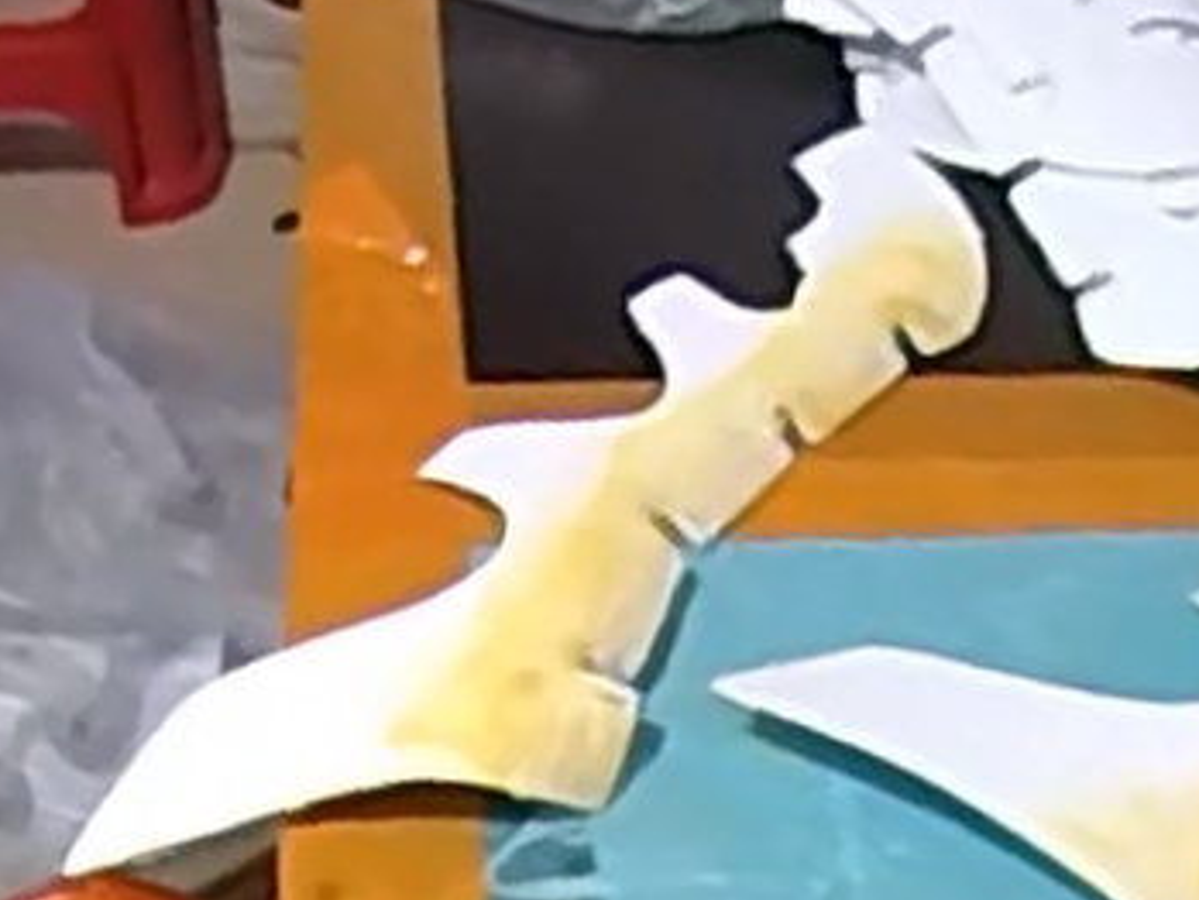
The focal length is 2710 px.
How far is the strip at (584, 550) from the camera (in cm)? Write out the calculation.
Endpoints: (99, 872), (865, 129)
Real span: about 19.6 cm
Span in the image = sqrt((865 - 99)^2 + (872 - 129)^2) = 1067 px
Depth = focal length * real span / span in the image = 2710 * 19.6 / 1067 = 49.8 cm
